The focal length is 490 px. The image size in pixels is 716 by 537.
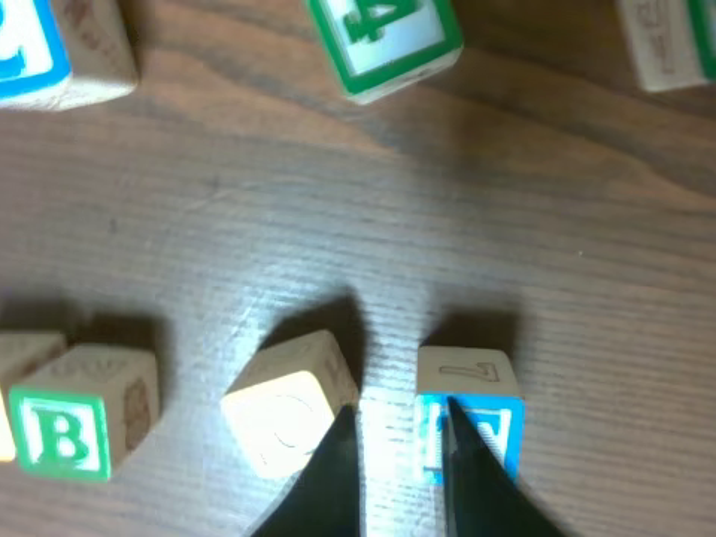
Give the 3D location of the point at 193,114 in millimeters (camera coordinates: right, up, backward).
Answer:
(-50, 47, -151)

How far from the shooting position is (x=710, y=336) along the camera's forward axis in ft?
0.485

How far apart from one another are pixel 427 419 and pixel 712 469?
0.363 feet

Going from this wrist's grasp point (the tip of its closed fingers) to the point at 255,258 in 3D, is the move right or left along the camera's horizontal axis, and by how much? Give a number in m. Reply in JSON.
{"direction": "left", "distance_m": 0.039}

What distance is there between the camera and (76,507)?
20.0 cm

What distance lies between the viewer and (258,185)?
6.07 inches

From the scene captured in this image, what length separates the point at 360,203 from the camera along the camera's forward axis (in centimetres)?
15.2

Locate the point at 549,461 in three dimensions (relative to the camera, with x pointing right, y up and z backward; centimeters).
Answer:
(6.8, -6.9, -16.8)

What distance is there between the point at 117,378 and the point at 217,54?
0.345 feet

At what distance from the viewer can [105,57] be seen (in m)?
0.136

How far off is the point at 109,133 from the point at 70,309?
64 mm

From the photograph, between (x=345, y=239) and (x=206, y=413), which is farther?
(x=206, y=413)

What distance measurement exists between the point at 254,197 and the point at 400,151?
4.8 centimetres

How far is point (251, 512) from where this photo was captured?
0.623 feet

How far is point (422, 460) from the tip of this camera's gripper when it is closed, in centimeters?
5.4

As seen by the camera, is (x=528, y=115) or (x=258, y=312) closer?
(x=528, y=115)

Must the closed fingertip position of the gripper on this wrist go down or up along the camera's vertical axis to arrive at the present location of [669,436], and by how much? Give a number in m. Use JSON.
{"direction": "down", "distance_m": 0.023}

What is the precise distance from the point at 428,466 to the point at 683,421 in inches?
3.60

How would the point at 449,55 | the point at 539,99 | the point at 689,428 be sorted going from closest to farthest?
the point at 449,55 < the point at 539,99 < the point at 689,428

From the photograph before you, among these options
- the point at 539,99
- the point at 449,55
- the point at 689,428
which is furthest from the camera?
the point at 689,428

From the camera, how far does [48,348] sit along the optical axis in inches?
6.73

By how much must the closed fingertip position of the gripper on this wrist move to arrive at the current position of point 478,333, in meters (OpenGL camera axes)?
(0.034, 0.013, -0.063)

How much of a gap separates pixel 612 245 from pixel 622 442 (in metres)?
0.071

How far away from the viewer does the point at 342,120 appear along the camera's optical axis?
14.5cm

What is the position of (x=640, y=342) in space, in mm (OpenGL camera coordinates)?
(92, -24, -152)

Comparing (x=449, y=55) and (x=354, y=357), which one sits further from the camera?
(x=354, y=357)

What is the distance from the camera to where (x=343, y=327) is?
16.4 centimetres
